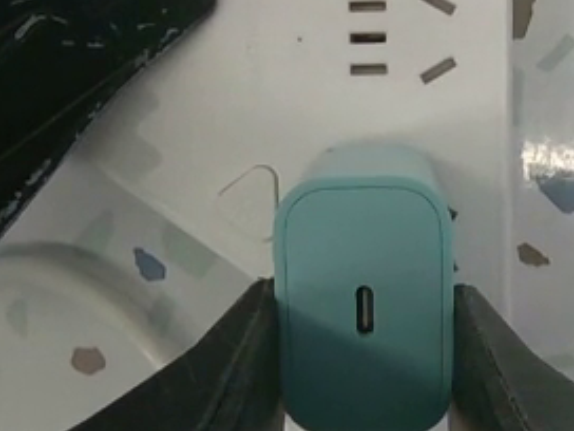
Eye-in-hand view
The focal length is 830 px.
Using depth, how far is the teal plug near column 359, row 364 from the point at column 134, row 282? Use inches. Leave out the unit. 4.4
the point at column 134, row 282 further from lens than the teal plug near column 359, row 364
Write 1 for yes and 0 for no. 1
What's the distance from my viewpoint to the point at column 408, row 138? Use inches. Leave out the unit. 6.6
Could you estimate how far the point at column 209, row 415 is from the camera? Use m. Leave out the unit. 0.090
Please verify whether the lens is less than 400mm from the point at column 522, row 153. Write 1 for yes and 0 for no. 1
